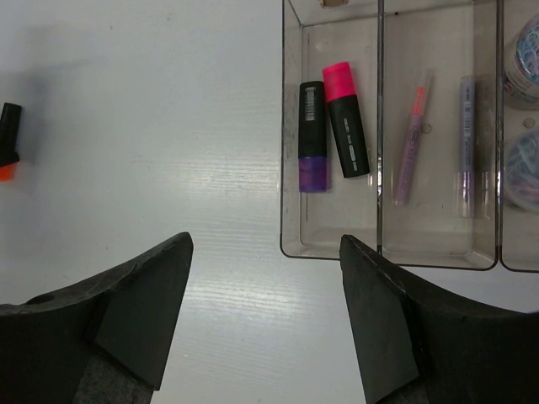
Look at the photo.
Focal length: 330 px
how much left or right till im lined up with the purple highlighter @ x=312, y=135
3.8 centimetres right

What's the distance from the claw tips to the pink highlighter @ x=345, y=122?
19.0 centimetres

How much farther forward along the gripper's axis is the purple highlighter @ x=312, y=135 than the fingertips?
16.6 centimetres

